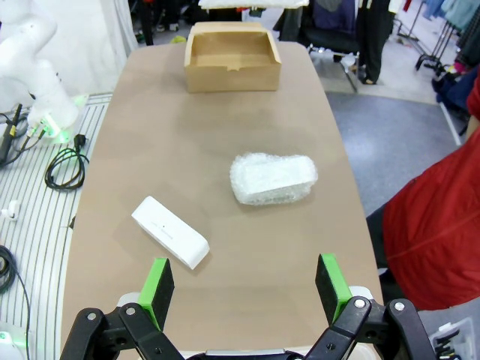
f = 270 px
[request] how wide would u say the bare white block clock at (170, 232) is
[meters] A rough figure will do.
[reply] 0.05
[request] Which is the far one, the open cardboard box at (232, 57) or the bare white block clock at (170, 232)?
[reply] open cardboard box
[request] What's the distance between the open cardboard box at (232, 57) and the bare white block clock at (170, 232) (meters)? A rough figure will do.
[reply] 0.60
